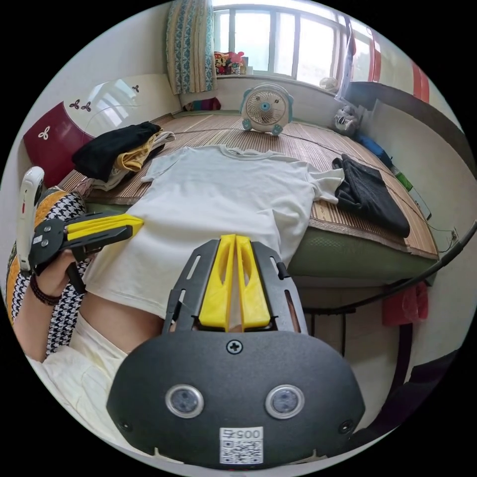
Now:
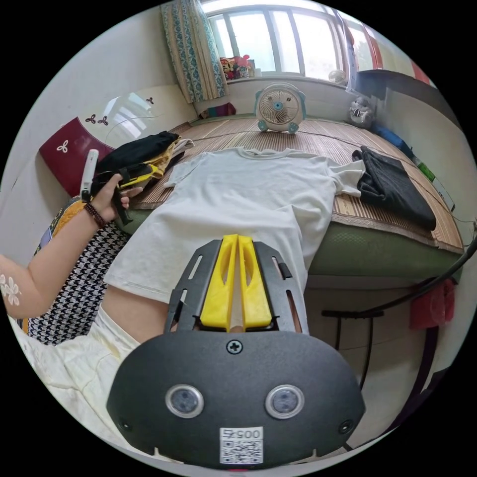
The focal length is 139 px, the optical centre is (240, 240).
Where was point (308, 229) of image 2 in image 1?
[286, 233]
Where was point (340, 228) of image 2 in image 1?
[316, 233]
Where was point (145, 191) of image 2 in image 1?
[121, 185]
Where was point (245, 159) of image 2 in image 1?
[227, 158]
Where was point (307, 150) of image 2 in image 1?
[289, 153]
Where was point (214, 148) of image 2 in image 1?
[196, 143]
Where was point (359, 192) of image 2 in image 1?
[336, 199]
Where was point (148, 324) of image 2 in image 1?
[128, 331]
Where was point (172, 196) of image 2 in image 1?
[150, 191]
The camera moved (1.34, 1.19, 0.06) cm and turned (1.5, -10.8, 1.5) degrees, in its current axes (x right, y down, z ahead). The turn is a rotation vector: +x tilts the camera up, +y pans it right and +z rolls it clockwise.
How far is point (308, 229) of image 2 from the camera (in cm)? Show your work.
In image 1: (286, 233)
Lens distortion: too large to triangulate
Depth: about 27.2 cm
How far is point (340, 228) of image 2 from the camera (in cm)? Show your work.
In image 1: (316, 233)
Lens distortion: too large to triangulate
Depth: about 26.9 cm
